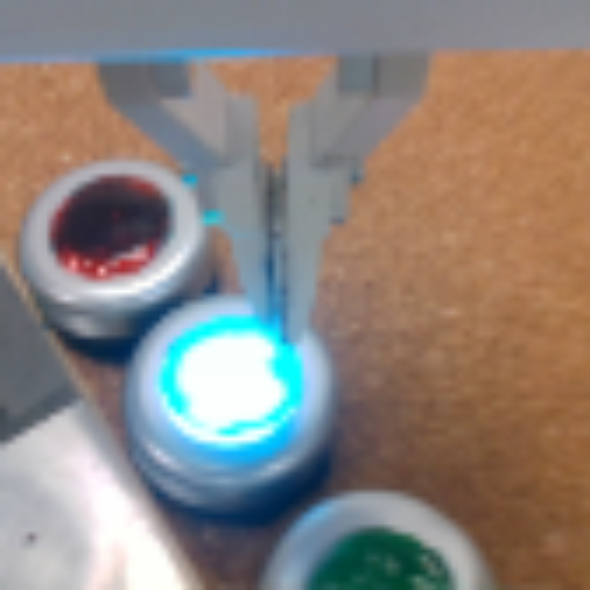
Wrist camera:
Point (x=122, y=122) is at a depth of 0.34 metres.
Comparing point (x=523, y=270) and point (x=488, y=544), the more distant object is point (x=523, y=270).
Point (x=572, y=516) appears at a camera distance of 0.25 metres.
